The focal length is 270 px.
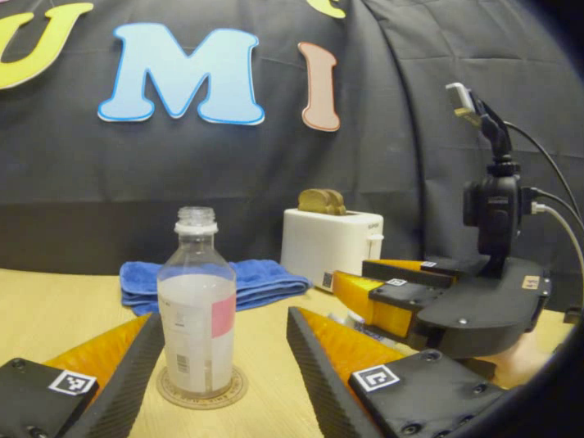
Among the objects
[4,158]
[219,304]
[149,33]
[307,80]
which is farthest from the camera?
[307,80]

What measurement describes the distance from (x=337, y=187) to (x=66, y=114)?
0.705 meters

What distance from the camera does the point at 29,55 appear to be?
9.93 inches

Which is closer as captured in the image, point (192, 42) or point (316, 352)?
point (316, 352)

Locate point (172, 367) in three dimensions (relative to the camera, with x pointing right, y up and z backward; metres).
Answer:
(-0.095, -0.157, -0.184)

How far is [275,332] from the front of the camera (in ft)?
1.179

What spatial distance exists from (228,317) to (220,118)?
1.640 feet

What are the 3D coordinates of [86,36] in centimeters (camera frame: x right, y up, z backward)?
(-46.0, 52.5, -33.8)

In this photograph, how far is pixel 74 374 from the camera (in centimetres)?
4.9

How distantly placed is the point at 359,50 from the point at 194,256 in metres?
0.968

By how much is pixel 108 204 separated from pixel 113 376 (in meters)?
0.497

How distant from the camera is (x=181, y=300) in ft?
0.539

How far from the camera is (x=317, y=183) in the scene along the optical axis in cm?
67.3

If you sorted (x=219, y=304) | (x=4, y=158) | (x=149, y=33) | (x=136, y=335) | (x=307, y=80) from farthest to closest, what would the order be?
(x=307, y=80), (x=149, y=33), (x=4, y=158), (x=219, y=304), (x=136, y=335)

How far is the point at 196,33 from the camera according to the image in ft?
1.572

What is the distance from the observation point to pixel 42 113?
0.328 metres

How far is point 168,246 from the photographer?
508mm

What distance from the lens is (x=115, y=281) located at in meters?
0.437

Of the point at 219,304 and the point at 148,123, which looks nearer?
the point at 219,304

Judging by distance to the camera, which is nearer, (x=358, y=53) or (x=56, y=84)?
(x=56, y=84)

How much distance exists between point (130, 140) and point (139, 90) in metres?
0.137

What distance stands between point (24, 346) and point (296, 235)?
0.564 metres

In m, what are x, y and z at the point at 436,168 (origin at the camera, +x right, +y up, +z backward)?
(0.515, 0.179, -0.792)
